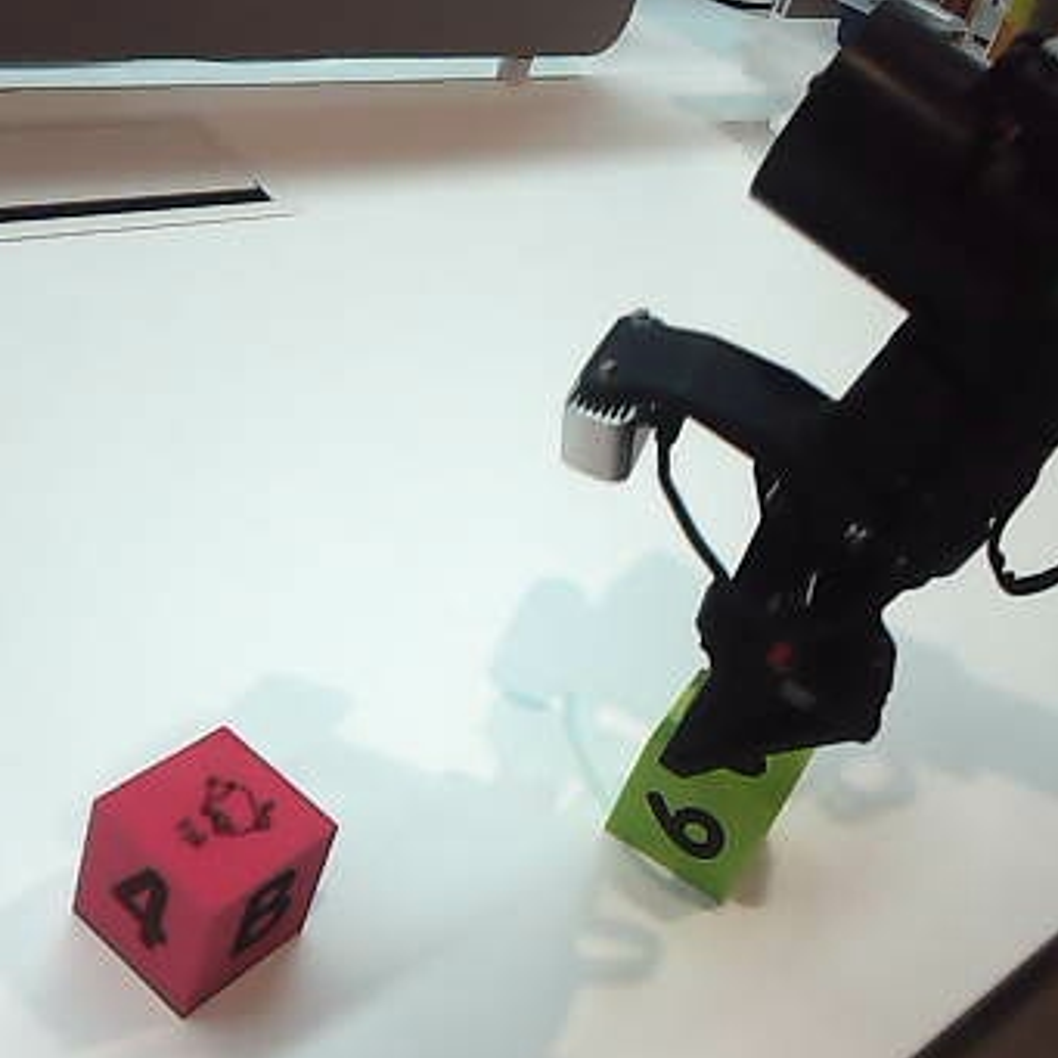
If a reach ended at the red block at (209, 848) instead of the green block at (705, 823), which way must the arm go to fix it, left or right? right
Viewing this photo upside down, on which side of the red block at (209, 848) does the green block at (705, 823) appear: left or right? left
